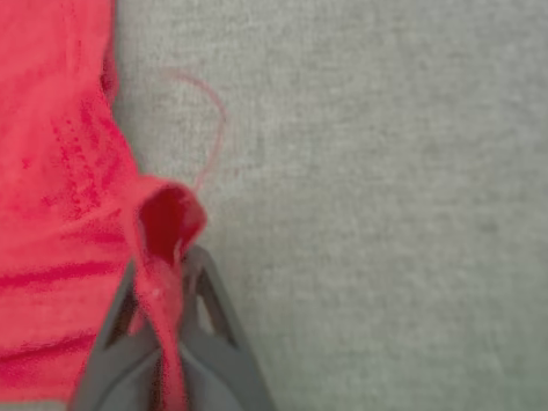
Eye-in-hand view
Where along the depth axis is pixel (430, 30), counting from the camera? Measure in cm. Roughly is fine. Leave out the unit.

16

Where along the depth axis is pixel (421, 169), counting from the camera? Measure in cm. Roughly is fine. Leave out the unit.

13

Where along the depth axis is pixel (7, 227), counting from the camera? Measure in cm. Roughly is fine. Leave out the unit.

13

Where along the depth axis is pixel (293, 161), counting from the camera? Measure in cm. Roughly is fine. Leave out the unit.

14

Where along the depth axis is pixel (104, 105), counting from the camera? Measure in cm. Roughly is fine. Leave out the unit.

15

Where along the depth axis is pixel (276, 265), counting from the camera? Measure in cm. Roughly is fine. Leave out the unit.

12

